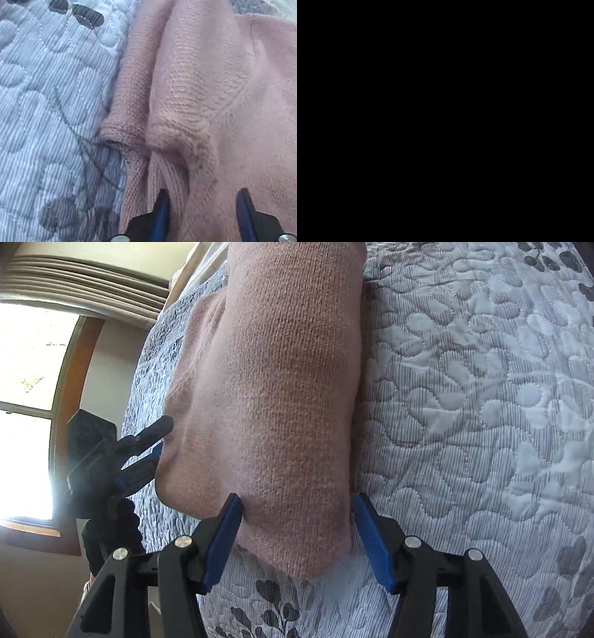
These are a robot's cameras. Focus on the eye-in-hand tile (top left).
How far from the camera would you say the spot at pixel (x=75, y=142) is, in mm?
132mm.
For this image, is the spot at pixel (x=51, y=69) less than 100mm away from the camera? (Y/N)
N.
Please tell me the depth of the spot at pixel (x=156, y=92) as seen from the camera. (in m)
0.131m.
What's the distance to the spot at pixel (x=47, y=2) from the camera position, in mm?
139mm.
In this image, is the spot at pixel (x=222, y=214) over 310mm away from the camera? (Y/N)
N.
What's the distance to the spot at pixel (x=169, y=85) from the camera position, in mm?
128mm.
